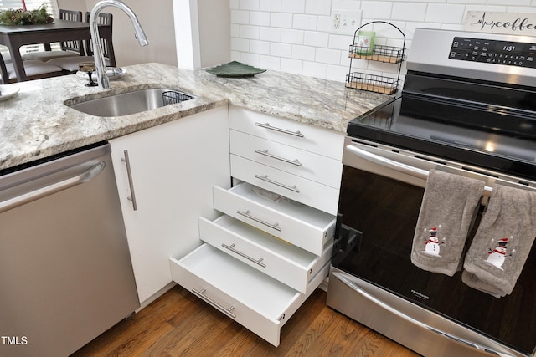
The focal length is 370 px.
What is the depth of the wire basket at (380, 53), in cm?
168.5
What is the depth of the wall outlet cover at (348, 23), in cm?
178.6
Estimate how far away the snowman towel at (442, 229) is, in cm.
109.4
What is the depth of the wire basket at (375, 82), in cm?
175.0
